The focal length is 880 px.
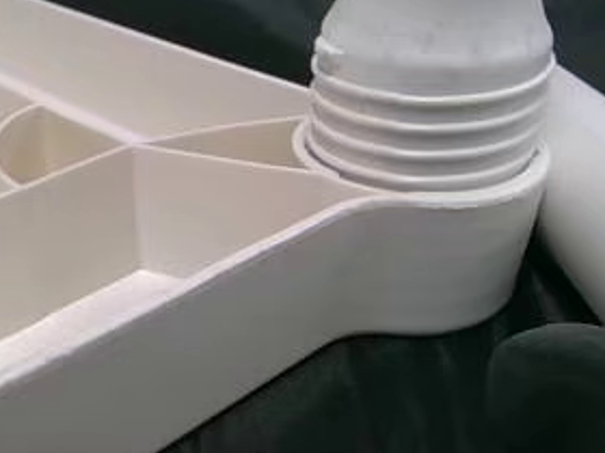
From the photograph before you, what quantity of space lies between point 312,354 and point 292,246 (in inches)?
1.02

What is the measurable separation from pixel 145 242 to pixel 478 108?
67 mm

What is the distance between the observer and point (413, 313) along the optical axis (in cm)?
15.8

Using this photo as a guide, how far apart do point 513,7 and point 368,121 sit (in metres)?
0.03

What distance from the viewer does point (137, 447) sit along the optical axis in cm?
13.0

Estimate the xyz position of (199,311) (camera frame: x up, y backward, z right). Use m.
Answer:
(-0.013, -0.129, -0.015)

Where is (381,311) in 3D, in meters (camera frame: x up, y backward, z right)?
(-0.015, -0.158, 0.013)

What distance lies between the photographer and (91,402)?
0.395ft

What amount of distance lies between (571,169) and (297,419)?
69 mm

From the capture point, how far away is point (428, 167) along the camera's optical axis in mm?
148

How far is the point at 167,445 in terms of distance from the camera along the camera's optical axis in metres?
0.14

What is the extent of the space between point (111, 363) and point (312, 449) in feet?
0.12

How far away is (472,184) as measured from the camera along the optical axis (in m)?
0.15

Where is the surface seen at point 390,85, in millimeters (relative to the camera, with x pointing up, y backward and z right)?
(22, -146, 13)

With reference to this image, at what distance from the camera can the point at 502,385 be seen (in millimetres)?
97

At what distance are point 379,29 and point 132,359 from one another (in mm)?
66

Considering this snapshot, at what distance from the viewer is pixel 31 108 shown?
0.20 m

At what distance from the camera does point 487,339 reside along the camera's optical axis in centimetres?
15.9
